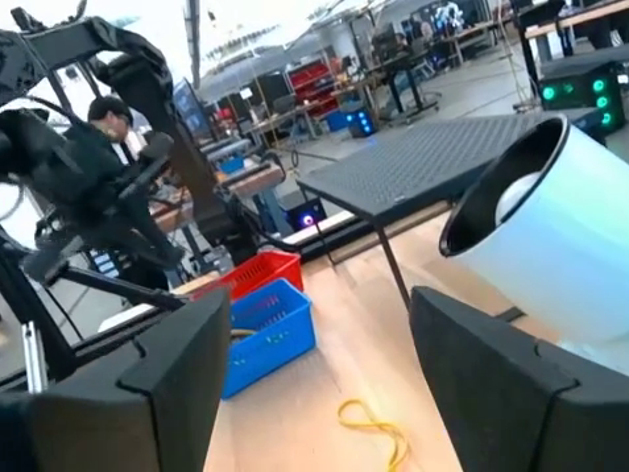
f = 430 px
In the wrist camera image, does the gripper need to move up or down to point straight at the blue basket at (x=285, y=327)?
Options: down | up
down
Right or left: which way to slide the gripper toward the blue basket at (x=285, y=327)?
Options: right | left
left
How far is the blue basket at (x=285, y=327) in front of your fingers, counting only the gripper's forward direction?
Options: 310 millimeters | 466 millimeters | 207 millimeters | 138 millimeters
310 millimeters
